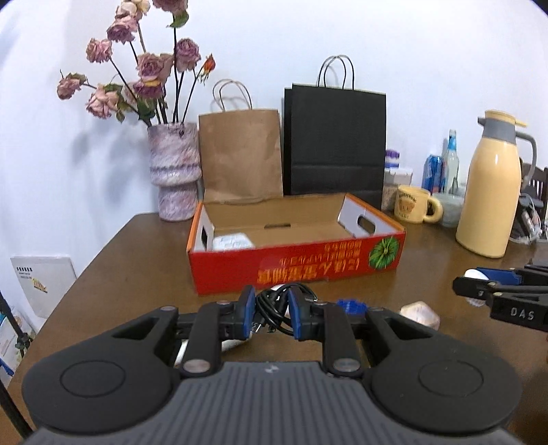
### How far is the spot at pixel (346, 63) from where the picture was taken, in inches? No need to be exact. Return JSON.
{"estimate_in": 23}

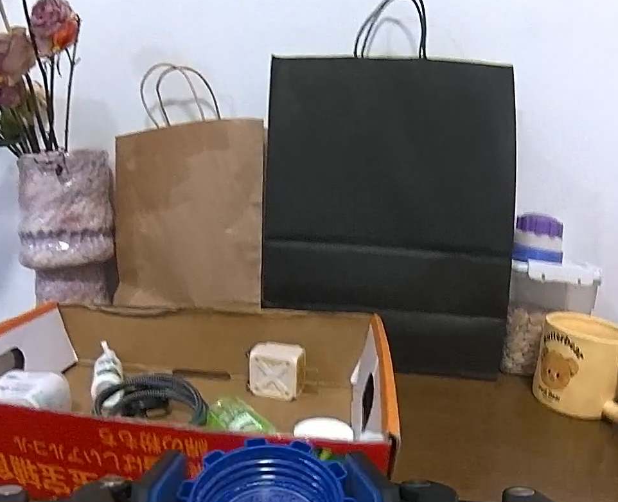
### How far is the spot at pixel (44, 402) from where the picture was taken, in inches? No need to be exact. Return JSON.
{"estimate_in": 11}

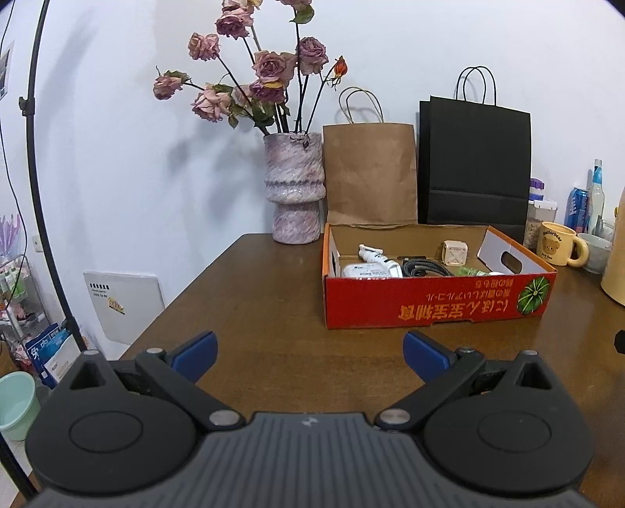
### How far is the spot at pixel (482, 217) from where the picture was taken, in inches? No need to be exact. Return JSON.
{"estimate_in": 21}

